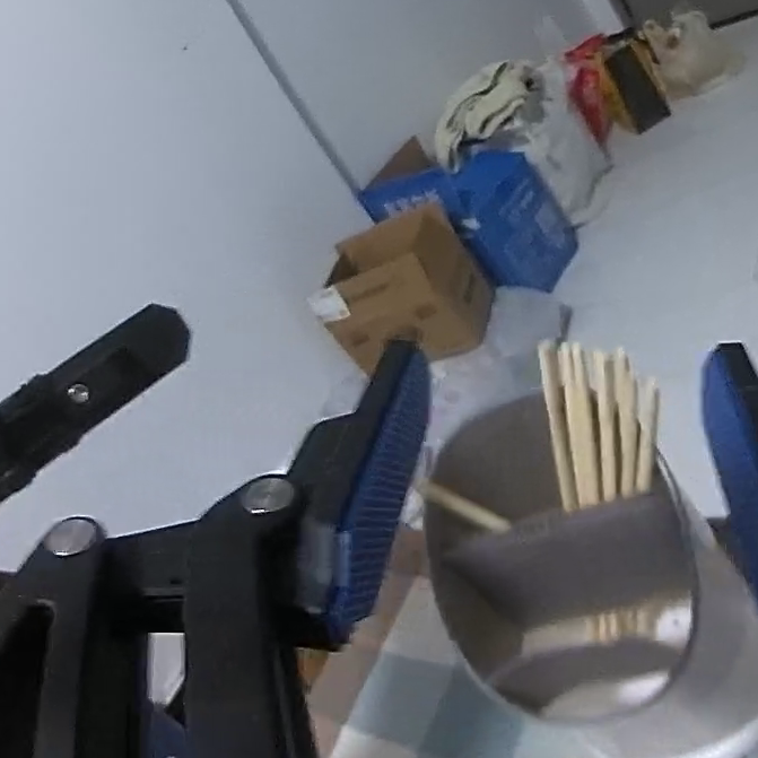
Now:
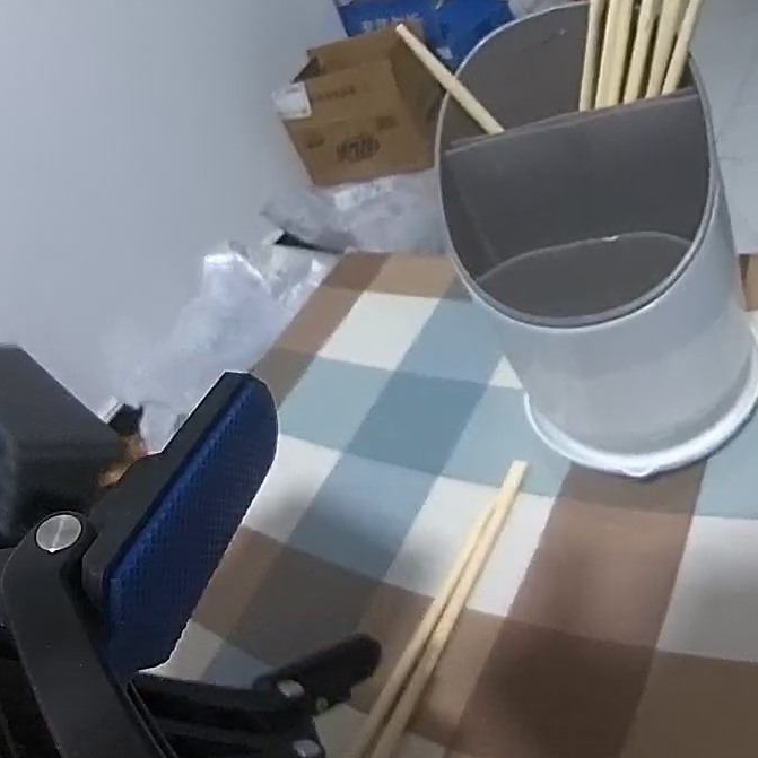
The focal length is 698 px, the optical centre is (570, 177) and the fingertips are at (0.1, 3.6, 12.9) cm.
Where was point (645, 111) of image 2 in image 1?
[619, 516]
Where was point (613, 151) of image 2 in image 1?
[599, 546]
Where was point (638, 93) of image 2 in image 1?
[614, 477]
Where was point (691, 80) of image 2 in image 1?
[660, 474]
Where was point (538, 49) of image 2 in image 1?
[508, 434]
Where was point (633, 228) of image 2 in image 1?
[632, 604]
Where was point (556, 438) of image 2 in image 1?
[603, 757]
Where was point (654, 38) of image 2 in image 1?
[618, 427]
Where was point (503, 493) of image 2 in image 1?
out of view
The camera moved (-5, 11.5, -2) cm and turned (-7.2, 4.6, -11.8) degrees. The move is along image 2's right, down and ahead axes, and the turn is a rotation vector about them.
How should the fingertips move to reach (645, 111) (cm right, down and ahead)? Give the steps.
Same point in image 1: (619, 516)
Lens distortion: too large to triangulate
Estimated depth ≈ 26.1 cm
Right of the camera = (x − centre x) × depth ÷ focal length = (645 − 570) × 26.1 ÷ 698 = 2.8 cm
Down from the camera = (y − centre y) × depth ÷ focal length = (111 − 177) × 26.1 ÷ 698 = -2.5 cm
Offset = (right, down, depth) − fingertips = (2.8, -2.5, 26.1) − (0.1, 3.6, 12.9) = (2.7, -6.1, 13.2) cm
Between the fingers? no
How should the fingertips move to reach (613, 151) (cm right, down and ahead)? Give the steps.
Same point in image 1: (599, 546)
Lens distortion: too large to triangulate
Estimated depth ≈ 27.0 cm
Right of the camera = (x − centre x) × depth ÷ focal length = (613 − 570) × 27.0 ÷ 698 = 1.7 cm
Down from the camera = (y − centre y) × depth ÷ focal length = (151 − 177) × 27.0 ÷ 698 = -1.0 cm
Offset = (right, down, depth) − fingertips = (1.7, -1.0, 27.0) − (0.1, 3.6, 12.9) = (1.6, -4.6, 14.1) cm
Between the fingers? no
